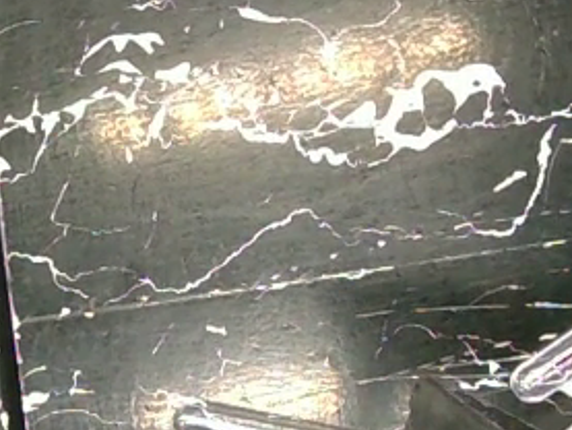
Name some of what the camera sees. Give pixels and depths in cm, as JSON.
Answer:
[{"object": "flat tube", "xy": [277, 428], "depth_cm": 28.9}]

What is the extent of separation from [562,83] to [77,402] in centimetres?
21.0

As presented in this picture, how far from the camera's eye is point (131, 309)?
0.31m

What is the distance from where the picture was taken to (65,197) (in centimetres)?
32.4

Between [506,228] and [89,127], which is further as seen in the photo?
[89,127]

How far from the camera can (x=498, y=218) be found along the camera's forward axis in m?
0.28

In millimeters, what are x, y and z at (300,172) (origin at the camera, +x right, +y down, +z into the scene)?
(4, -15, 297)

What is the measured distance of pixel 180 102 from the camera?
0.31 meters

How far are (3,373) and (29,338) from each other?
0.066ft

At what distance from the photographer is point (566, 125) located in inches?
10.77

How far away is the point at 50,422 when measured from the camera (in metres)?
0.32

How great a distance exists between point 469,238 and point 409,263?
21mm

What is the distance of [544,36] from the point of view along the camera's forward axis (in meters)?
0.28

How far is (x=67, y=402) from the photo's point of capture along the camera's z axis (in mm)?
315

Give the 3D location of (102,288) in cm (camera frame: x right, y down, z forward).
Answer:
(-7.3, 2.9, 31.5)

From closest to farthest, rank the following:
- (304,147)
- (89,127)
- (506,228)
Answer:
1. (506,228)
2. (304,147)
3. (89,127)

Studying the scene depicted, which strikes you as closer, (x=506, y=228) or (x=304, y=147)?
(x=506, y=228)

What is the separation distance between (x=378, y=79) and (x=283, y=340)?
0.319 ft
